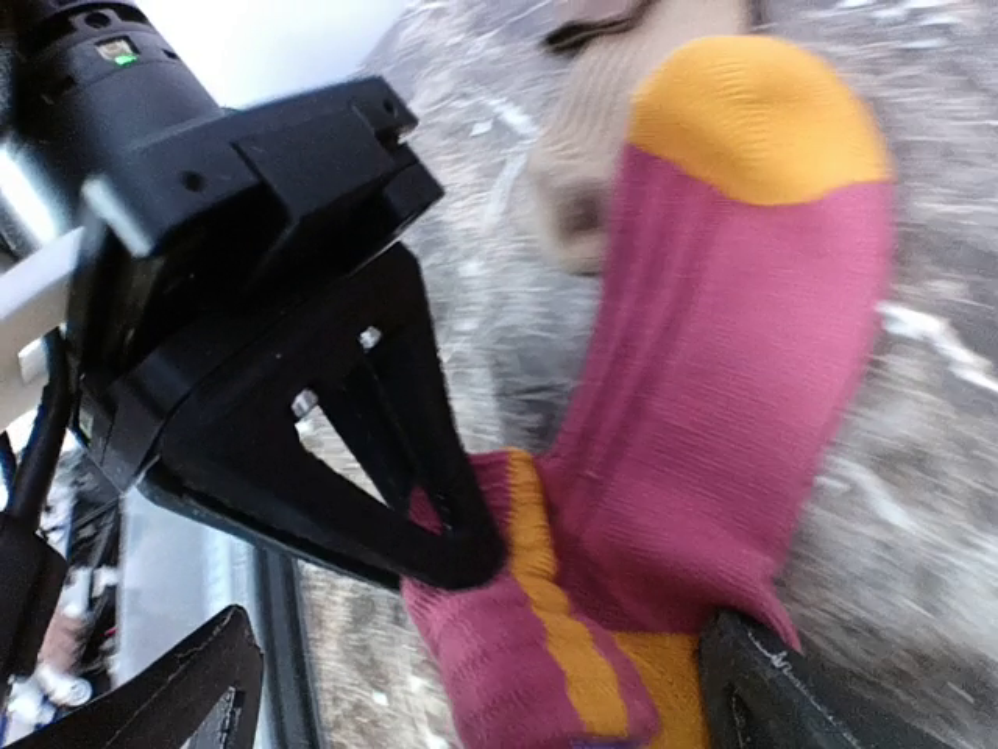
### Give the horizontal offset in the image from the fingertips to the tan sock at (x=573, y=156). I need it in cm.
It comes to 2.9cm right.

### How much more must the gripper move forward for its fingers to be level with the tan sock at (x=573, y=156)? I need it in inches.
The tan sock at (x=573, y=156): 4.7in.

